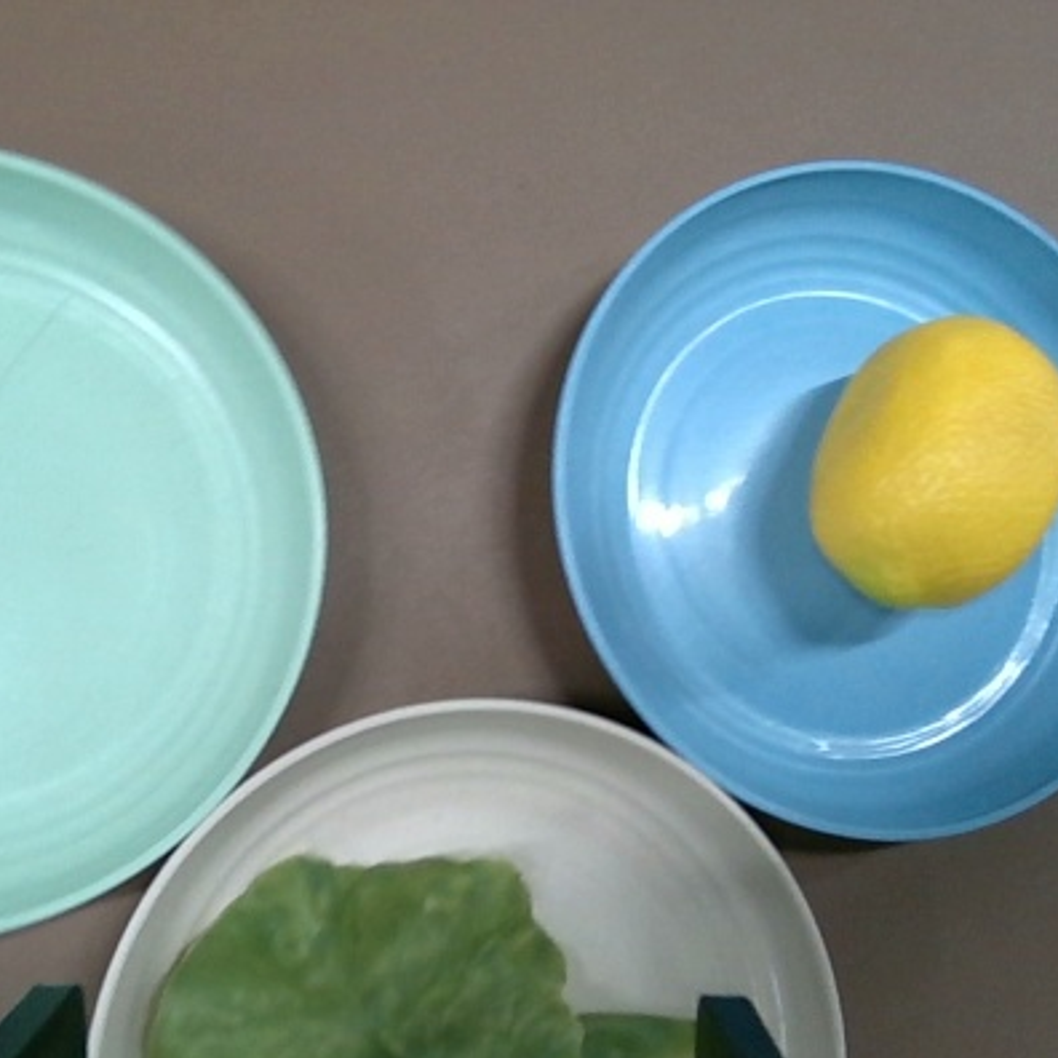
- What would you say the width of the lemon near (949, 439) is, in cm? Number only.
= 6
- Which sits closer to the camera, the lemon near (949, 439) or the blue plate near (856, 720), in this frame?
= lemon
